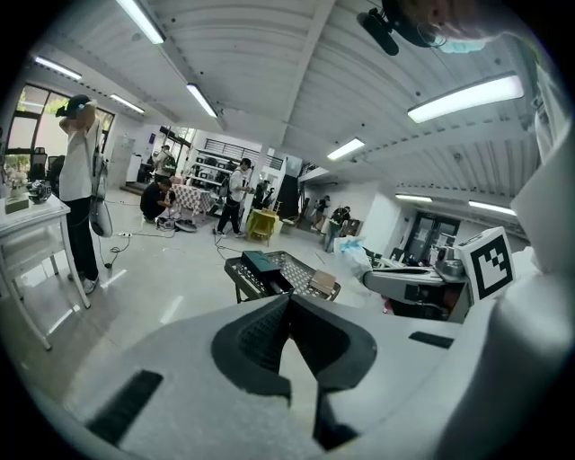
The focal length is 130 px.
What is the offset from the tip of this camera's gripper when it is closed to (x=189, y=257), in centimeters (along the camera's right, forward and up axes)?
(-139.6, 153.8, -34.0)

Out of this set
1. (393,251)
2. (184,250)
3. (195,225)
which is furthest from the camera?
(195,225)

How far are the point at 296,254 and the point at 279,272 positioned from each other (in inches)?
95.22

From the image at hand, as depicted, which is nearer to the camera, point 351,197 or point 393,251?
point 393,251

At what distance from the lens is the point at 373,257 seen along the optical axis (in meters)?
3.06

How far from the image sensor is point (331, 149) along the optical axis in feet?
11.06

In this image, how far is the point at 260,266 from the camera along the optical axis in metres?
0.77

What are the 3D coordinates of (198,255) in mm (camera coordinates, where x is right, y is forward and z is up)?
(-1321, 1773, -386)

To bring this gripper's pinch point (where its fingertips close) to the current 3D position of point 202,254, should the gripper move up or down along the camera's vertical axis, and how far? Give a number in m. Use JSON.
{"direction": "down", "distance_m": 0.330}

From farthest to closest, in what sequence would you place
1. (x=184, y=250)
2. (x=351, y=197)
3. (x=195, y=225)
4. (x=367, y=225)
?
1. (x=351, y=197)
2. (x=367, y=225)
3. (x=195, y=225)
4. (x=184, y=250)

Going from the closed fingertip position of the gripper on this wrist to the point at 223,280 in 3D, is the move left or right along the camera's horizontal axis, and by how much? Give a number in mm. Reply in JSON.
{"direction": "left", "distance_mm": 800}

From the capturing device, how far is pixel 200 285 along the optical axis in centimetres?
129.7

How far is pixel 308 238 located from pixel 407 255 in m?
3.13

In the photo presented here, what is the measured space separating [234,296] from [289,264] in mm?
791

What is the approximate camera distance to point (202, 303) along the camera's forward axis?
3.596ft

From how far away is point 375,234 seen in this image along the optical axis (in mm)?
4270

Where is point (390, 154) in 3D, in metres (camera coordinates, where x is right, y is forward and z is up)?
(2.055, 2.132, 1.516)

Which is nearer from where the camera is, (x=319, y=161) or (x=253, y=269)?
(x=253, y=269)

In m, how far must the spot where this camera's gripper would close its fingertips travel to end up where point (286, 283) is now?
0.69

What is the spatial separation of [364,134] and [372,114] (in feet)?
2.01

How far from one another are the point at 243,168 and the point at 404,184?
4.62 m

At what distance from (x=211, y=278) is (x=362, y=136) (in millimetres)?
3586

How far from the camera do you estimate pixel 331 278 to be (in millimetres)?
950

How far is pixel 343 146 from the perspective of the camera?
7.520ft

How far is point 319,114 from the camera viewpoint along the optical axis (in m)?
2.08

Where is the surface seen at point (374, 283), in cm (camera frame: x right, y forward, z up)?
(11.8, 16.1, -7.4)

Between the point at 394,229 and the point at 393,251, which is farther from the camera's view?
the point at 394,229
